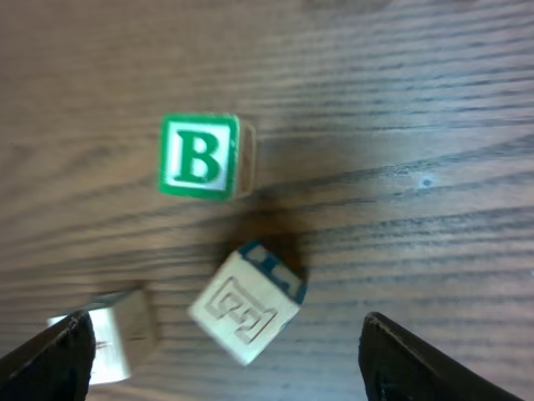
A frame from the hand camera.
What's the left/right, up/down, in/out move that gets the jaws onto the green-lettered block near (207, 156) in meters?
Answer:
0.006 left, then 0.031 up, then 0.051 forward
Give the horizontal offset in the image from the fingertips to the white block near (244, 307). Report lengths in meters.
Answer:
0.007 right
